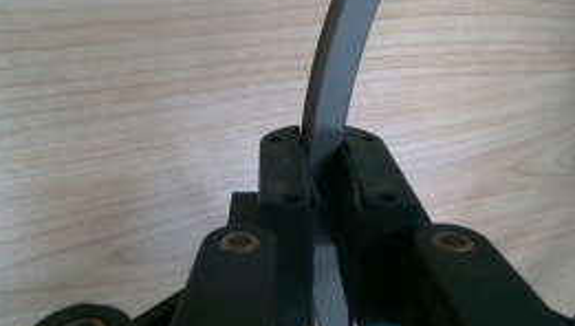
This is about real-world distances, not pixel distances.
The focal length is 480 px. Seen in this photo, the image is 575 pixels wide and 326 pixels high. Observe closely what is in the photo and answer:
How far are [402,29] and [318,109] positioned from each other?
0.114 meters

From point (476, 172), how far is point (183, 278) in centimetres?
14.4

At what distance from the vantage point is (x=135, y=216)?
16.5 cm

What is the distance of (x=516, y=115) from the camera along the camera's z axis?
0.764 ft

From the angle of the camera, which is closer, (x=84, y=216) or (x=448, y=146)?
(x=84, y=216)

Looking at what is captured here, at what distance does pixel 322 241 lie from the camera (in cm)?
9.9

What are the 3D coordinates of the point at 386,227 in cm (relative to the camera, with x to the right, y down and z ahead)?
(1.6, 1.0, 7.8)

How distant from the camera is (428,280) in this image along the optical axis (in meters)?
0.068

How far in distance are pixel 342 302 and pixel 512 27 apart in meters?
0.172

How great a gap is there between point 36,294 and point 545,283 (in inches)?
10.06

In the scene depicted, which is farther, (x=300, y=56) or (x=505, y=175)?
(x=505, y=175)

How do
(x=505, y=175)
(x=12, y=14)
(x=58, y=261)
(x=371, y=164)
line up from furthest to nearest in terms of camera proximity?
(x=505, y=175) > (x=58, y=261) > (x=12, y=14) > (x=371, y=164)

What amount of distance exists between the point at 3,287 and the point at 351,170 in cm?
12.8

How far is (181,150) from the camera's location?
167mm

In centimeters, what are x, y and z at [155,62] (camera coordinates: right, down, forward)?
(-4.4, -3.3, 15.6)

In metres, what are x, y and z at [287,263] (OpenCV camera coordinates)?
(0.000, 0.017, 0.080)

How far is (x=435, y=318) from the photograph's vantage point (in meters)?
0.066

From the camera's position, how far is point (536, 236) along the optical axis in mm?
260

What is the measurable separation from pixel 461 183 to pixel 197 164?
12.8 cm

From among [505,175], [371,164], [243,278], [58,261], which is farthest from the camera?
[505,175]

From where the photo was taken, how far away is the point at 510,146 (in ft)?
0.773

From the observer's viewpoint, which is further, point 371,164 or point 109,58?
point 109,58

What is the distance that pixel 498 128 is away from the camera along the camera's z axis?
0.230m
